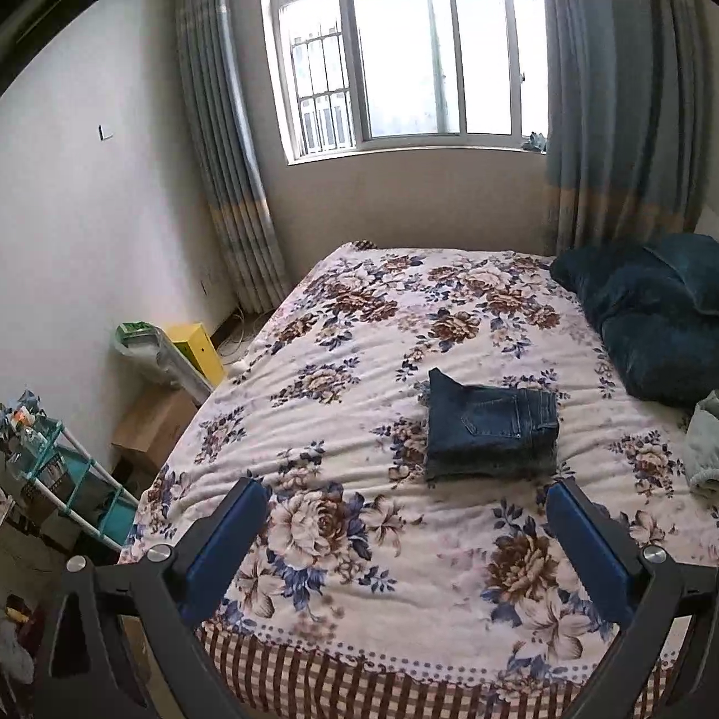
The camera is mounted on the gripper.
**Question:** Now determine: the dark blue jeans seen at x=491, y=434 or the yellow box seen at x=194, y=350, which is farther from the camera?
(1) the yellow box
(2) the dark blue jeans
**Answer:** 1

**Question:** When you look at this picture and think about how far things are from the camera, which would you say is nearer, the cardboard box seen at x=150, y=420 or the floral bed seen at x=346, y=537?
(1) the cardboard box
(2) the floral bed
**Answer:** 2

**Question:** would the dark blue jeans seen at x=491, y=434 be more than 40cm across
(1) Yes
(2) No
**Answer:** 2

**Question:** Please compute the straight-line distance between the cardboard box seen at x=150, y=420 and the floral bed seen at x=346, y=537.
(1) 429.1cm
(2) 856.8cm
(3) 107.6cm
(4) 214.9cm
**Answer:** 3

